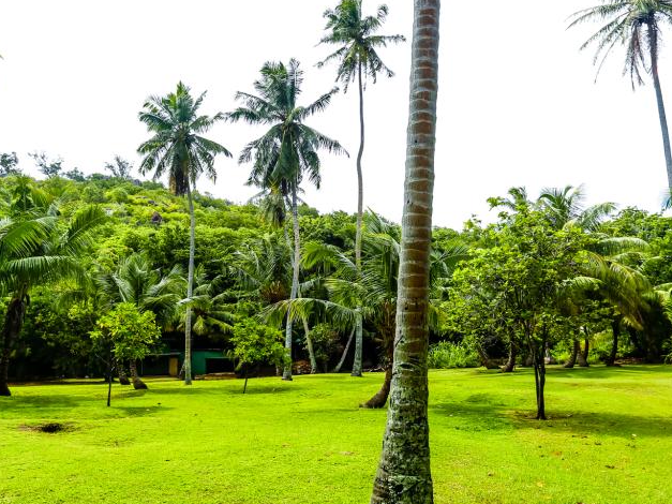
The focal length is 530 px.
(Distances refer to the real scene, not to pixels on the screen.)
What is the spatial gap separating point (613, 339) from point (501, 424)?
22119 mm

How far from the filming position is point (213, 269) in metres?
35.2

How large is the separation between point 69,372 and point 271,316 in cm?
1601

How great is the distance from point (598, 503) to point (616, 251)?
23553 mm

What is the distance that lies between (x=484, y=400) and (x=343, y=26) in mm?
19437

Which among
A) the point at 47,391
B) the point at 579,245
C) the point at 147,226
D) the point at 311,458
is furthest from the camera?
the point at 147,226

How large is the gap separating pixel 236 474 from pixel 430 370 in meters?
26.1

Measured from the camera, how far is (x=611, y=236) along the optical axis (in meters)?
27.5

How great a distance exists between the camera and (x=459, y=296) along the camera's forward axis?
446 inches

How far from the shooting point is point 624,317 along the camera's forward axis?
25.5 metres

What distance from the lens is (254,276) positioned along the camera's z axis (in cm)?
3221

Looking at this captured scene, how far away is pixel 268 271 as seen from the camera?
105ft

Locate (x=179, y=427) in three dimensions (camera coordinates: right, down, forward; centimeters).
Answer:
(-312, 347, 1039)

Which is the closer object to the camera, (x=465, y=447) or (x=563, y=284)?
(x=465, y=447)

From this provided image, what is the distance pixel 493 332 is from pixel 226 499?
278 inches

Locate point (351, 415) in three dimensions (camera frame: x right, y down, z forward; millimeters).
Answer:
(307, 3666, 12029)

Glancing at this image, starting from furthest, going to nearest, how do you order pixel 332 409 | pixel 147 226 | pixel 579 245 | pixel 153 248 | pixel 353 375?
pixel 147 226 → pixel 153 248 → pixel 353 375 → pixel 332 409 → pixel 579 245

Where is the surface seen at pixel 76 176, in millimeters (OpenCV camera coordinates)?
(-36936, -10746, 72911)

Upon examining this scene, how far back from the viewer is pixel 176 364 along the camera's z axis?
3430cm

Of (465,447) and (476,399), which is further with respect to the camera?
(476,399)

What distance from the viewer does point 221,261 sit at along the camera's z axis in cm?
3437

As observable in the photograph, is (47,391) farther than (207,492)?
Yes

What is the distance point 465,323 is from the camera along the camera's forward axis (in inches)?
436
